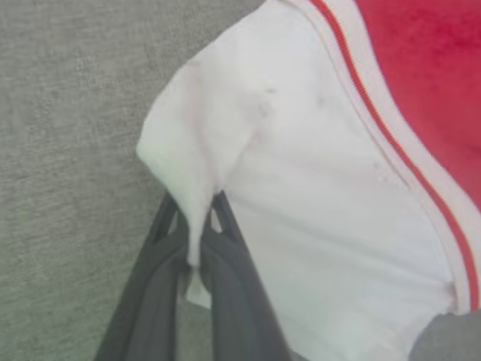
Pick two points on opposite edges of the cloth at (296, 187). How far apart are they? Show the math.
Real size ≈ 13.3 cm
Endpoints: (199, 53), (412, 347)
Apparent size = sqrt((412 - 199)^2 + (347 - 53)^2) = 363 px
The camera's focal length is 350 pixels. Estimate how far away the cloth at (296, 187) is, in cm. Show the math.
Distance from the camera = focal length * real size / apparent size = 350 * 13.3 / 363 = 12.8 cm
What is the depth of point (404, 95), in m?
0.139
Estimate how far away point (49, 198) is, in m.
0.120
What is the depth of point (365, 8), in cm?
14.2
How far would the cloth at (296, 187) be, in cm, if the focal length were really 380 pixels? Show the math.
Distance from the camera = focal length * real size / apparent size = 380 * 13.3 / 363 = 13.9 cm
